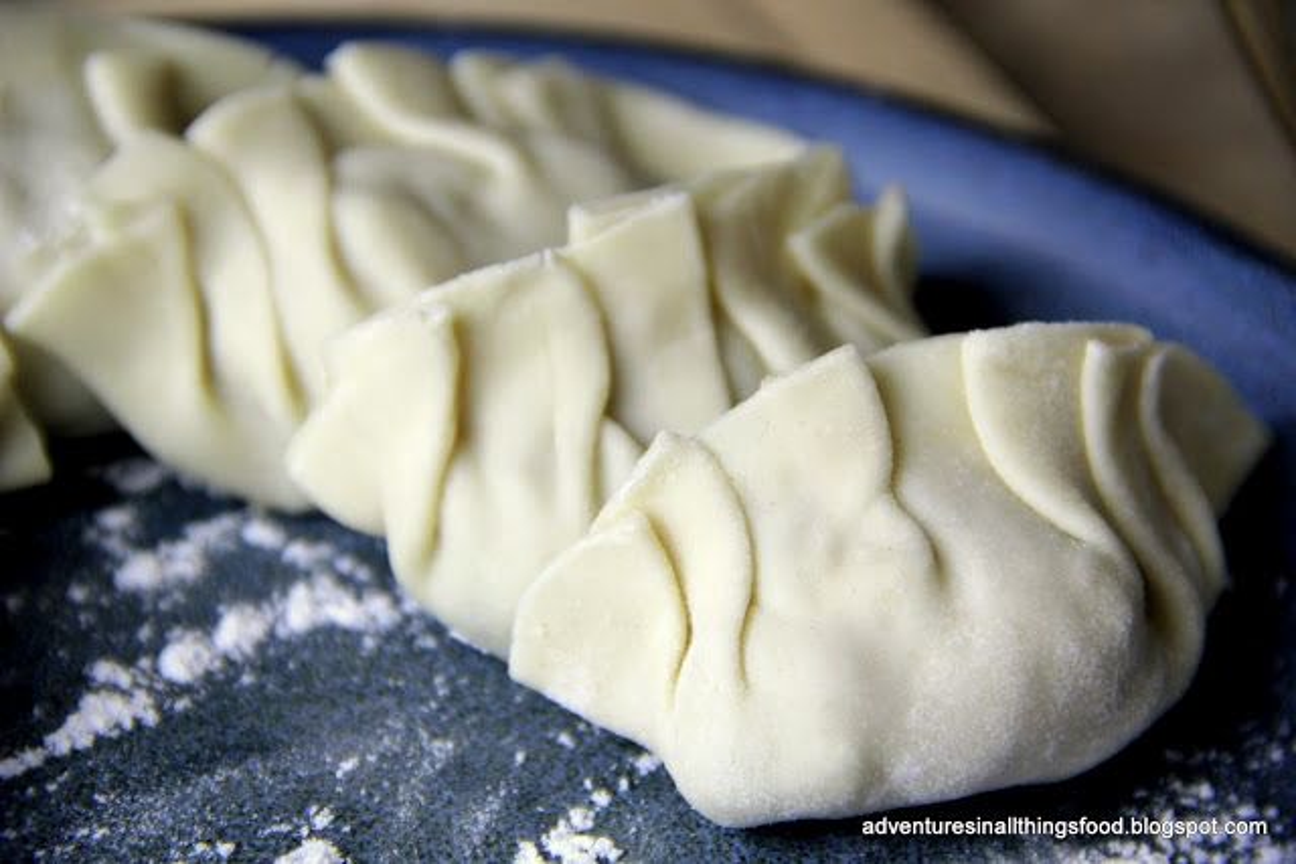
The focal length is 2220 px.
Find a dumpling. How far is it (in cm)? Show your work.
Position in the image: (906, 573)
Edge pixels: (523, 682), (1264, 446)
Size in the image = √((1264 - 523)² + (682 - 446)²) = 778 px
Real size ≈ 7.8 cm
Distance from the camera = focal length × real size / size in the image = 2220 × 7.8 / 778 = 22.3 cm
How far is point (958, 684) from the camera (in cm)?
21.7
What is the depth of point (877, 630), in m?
0.22
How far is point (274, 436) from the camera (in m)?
0.26
